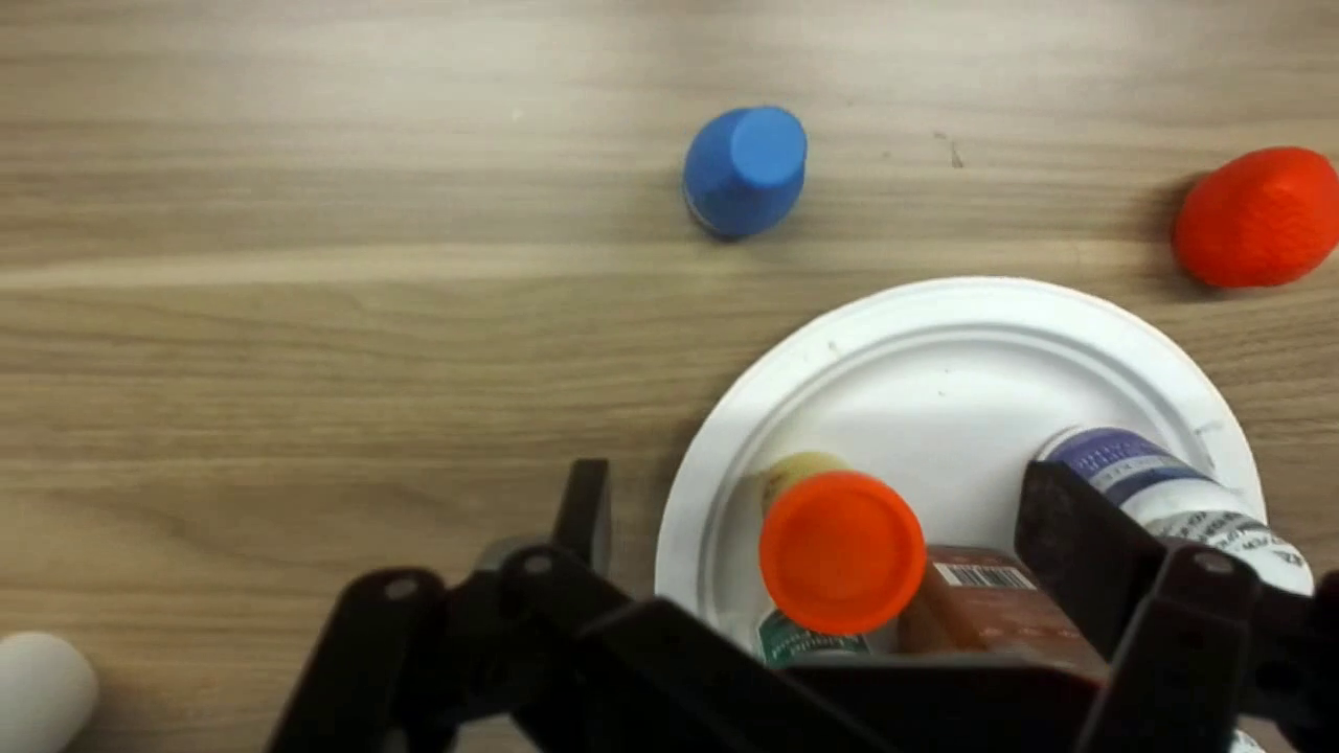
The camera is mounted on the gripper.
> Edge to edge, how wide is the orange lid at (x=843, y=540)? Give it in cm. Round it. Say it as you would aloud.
five centimetres
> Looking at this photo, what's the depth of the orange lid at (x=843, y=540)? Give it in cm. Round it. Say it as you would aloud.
twenty-four centimetres
